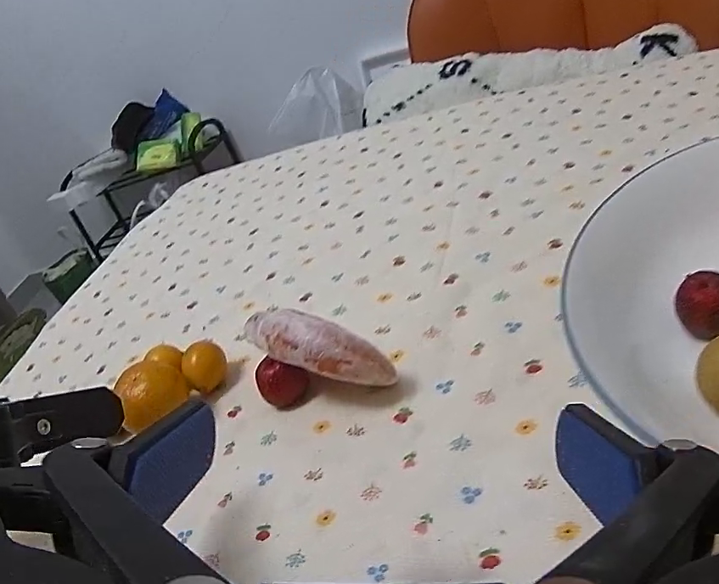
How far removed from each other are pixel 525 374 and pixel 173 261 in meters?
0.320

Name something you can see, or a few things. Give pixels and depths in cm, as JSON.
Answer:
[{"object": "white round plate", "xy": [637, 242], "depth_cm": 24.3}, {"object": "dark red fruit", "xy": [707, 303], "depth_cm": 20.4}]

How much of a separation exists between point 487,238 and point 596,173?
0.269 feet

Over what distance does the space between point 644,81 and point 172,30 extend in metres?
1.737

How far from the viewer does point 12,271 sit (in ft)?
8.627

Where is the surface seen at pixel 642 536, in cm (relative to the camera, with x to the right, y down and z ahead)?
(3.4, 3.0, 6.7)

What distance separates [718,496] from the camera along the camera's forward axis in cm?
7.8

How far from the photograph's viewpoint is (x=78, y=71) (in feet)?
6.510

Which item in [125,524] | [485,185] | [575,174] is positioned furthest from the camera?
[485,185]

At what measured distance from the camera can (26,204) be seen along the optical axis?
243.1cm

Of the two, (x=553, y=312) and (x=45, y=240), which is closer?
(x=553, y=312)

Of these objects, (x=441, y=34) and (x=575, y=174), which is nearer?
(x=575, y=174)

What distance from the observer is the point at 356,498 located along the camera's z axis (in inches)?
8.98

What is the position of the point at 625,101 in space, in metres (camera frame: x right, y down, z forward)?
(0.193, -0.138, 0.418)

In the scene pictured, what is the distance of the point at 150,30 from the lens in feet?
6.031

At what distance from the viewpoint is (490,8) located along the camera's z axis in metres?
0.805

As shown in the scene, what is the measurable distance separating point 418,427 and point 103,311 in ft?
0.984

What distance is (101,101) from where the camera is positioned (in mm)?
2039
